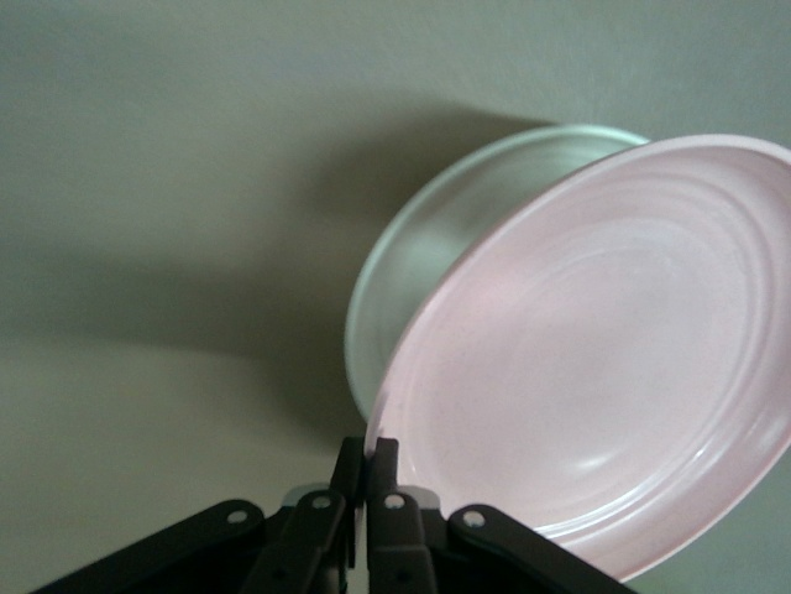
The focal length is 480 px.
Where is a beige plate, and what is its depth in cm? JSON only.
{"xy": [494, 198], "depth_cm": 21.9}
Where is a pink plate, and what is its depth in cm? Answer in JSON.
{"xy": [606, 359], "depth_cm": 18.5}
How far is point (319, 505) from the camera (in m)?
0.118
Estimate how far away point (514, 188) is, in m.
0.218
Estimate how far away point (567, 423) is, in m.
0.194
